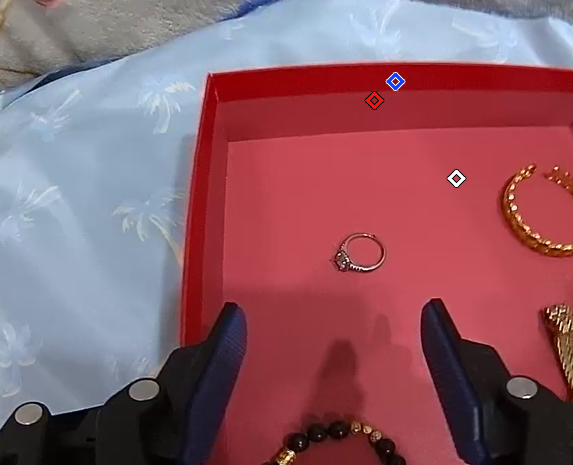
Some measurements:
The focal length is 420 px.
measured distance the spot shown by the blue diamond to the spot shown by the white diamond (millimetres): 61
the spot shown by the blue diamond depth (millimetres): 198
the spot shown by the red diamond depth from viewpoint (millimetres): 209
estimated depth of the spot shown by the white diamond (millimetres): 208
